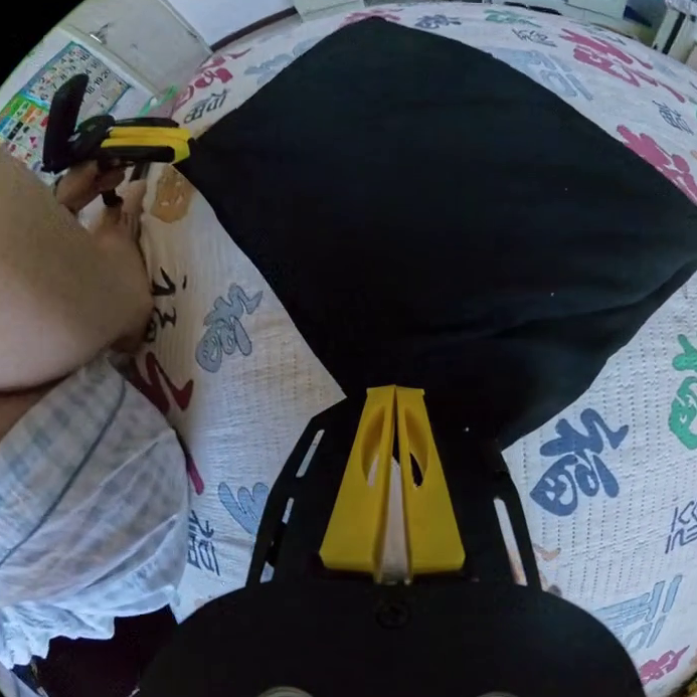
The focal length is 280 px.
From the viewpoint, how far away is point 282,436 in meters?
0.212

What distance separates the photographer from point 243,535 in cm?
22.5

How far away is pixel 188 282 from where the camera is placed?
0.281 m

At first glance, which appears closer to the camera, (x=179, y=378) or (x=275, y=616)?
(x=275, y=616)

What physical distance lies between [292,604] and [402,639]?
23mm

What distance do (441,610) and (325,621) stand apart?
0.022 metres

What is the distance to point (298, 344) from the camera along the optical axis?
0.198 metres

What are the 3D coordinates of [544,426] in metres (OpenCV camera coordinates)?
(0.121, 0.046, 0.141)

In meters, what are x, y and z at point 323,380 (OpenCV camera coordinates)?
(-0.018, 0.022, 0.196)

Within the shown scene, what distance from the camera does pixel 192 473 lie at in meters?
0.259

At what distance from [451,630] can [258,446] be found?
0.704 feet

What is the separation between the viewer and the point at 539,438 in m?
0.141

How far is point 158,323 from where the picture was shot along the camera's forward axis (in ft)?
0.985

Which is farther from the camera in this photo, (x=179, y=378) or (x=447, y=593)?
(x=179, y=378)

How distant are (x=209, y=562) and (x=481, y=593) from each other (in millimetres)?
340

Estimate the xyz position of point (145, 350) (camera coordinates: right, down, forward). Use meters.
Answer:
(-0.248, -0.007, 0.302)

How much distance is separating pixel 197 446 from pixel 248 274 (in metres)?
0.172

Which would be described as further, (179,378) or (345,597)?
(179,378)

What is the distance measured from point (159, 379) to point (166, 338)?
0.048 meters

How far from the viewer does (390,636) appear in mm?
32

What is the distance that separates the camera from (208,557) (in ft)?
0.804
